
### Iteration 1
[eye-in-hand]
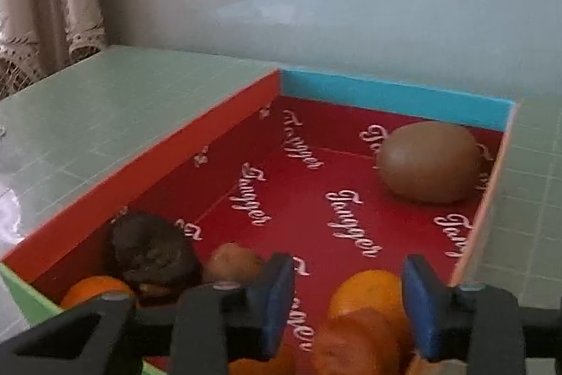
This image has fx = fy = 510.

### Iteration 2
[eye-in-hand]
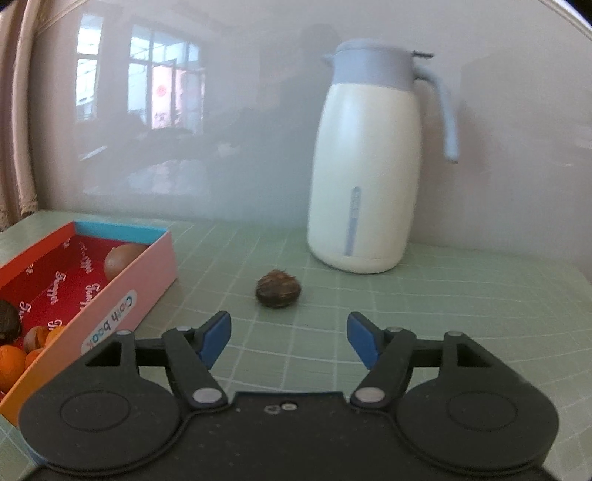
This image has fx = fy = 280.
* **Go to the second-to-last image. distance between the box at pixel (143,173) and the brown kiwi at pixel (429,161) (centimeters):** 15.6
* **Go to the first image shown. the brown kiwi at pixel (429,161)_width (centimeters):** 6.2
